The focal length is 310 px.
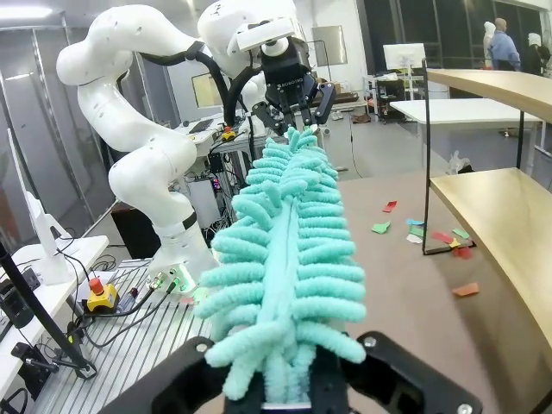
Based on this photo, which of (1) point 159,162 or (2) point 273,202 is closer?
(2) point 273,202

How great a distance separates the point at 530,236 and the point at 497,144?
3.699 meters

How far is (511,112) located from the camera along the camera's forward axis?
1.396 metres

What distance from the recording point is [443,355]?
1.184 feet

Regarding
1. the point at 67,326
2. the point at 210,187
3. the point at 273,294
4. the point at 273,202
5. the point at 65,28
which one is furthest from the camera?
the point at 65,28

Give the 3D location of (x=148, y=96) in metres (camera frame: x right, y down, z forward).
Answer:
(-2.062, -1.932, 4.470)

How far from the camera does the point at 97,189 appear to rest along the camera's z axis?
3464mm

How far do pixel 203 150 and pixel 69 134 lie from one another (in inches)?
85.32

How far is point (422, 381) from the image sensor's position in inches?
2.90

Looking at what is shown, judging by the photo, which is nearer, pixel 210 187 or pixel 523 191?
pixel 523 191

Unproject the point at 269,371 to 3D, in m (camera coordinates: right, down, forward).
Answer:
(-0.002, 0.045, 0.082)

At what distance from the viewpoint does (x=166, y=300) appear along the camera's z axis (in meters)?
0.780

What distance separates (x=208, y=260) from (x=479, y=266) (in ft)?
2.165

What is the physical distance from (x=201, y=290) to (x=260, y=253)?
0.731 m

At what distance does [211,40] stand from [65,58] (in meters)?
0.378

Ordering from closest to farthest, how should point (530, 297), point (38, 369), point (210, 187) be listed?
point (530, 297), point (38, 369), point (210, 187)

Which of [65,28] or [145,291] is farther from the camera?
[65,28]

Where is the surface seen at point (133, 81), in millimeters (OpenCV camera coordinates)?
(-2205, -2067, 4122)

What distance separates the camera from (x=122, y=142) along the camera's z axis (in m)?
0.665

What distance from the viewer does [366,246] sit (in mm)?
622

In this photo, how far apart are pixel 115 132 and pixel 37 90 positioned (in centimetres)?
314.4

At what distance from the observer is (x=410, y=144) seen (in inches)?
144.45

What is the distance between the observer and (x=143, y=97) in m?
4.389
